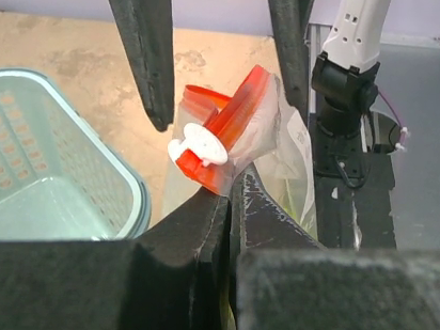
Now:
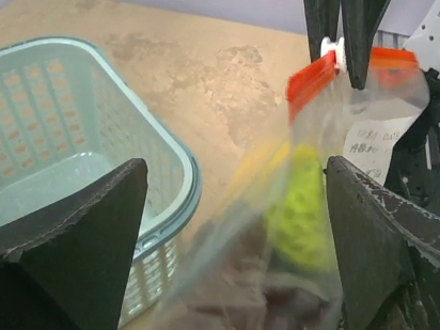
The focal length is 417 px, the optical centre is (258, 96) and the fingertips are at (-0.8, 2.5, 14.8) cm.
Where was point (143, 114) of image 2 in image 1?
[95, 143]
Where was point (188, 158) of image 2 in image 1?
[137, 183]
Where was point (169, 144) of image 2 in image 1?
[119, 171]
